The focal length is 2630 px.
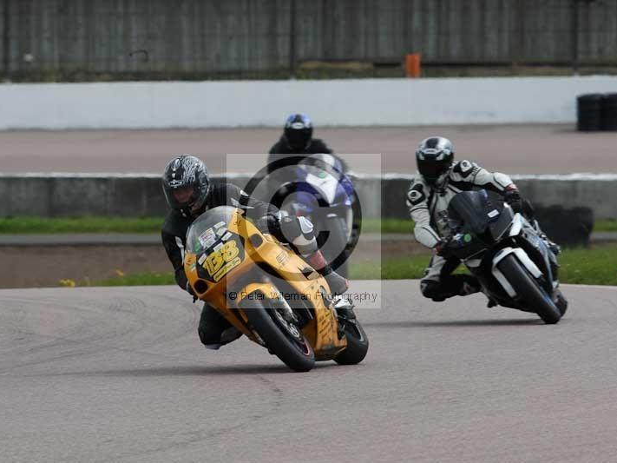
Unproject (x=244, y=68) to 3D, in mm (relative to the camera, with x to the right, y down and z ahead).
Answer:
(-1618, -4110, 66372)

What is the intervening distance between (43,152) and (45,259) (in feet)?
65.2

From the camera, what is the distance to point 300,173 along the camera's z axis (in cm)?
2311

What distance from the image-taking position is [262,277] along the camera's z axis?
45.3ft

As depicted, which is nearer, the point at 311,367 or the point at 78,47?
the point at 311,367

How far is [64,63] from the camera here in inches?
2623

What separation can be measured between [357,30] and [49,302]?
44.6 meters

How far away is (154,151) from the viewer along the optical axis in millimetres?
54963

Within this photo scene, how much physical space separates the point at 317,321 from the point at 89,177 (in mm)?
27623

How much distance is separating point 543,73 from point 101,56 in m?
11.1

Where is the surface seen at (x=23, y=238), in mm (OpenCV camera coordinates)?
(-4230, 103, 39149)

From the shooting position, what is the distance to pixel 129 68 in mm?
65992

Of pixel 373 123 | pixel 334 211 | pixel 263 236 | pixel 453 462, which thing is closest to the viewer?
pixel 453 462

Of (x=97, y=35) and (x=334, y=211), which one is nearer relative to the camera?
(x=334, y=211)

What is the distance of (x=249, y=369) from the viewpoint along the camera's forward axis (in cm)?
1513

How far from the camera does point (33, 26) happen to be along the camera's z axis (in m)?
66.7

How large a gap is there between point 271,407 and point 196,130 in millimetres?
48923

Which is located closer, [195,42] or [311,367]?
[311,367]

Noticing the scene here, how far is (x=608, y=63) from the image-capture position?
6589cm

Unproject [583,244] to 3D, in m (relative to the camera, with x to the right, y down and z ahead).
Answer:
(3.39, 0.16, 32.51)

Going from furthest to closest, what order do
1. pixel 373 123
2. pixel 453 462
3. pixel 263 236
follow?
pixel 373 123
pixel 263 236
pixel 453 462

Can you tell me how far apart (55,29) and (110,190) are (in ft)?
84.8

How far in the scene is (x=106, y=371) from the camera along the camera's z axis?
50.6 feet
